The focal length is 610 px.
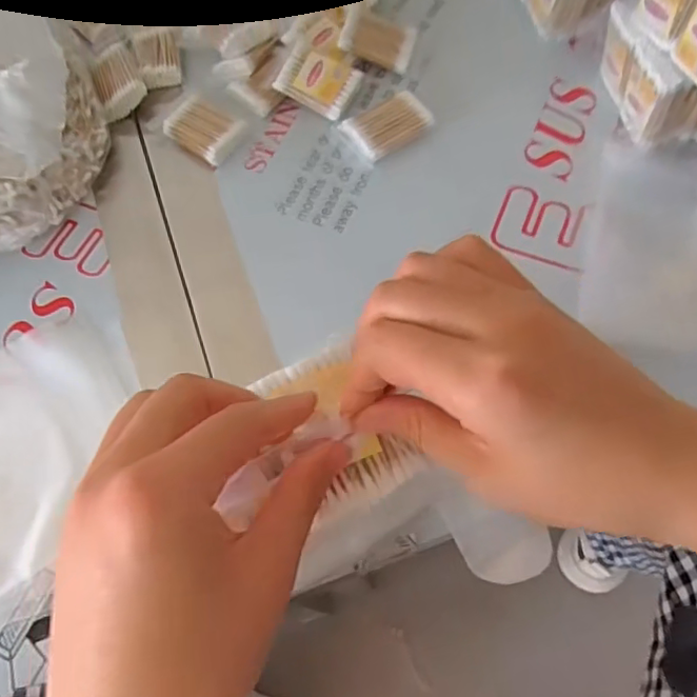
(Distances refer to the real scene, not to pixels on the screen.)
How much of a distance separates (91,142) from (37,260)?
12.5 centimetres

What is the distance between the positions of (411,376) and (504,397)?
3.2 centimetres

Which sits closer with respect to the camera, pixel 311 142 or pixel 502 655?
pixel 311 142

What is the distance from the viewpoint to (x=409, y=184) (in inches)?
22.03

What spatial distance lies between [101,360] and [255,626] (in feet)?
1.232

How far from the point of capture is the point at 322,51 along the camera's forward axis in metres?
0.594

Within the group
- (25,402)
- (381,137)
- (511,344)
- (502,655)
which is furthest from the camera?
(502,655)

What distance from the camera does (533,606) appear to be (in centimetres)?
80.7

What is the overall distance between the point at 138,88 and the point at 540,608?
78.3cm

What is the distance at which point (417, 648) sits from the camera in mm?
815

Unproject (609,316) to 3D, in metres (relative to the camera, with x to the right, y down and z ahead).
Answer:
(0.203, -0.025, 0.477)

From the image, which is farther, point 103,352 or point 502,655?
point 502,655

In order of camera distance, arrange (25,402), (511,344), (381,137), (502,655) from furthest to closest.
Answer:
(502,655), (381,137), (25,402), (511,344)

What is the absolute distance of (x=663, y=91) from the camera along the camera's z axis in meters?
0.492

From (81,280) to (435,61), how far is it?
0.402 m

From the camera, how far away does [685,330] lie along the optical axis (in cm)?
47.0

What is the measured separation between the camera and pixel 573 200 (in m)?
0.532

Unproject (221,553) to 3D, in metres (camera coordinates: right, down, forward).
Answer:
(-0.037, 0.060, 0.180)

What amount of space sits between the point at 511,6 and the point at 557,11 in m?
0.054

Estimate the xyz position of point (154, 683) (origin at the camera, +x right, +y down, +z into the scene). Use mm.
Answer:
(-52, 89, 163)

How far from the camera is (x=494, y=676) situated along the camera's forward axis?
2.607 feet

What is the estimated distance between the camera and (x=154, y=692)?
0.533ft

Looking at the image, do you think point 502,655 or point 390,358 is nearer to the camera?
point 390,358
